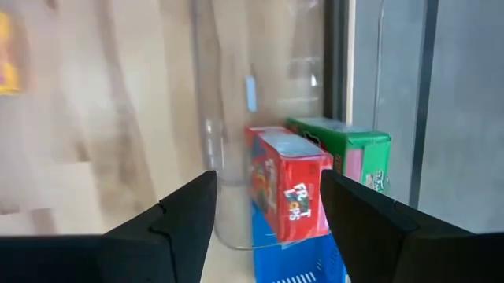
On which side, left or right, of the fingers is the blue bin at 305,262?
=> right
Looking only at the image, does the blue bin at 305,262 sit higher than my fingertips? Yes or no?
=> no
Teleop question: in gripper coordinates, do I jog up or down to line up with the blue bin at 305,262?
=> down
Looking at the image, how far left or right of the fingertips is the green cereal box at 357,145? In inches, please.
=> 2.8 inches right
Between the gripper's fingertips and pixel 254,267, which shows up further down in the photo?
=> pixel 254,267
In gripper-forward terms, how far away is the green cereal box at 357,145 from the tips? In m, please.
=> roughly 0.088 meters
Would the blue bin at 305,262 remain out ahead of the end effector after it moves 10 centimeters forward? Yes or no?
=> yes
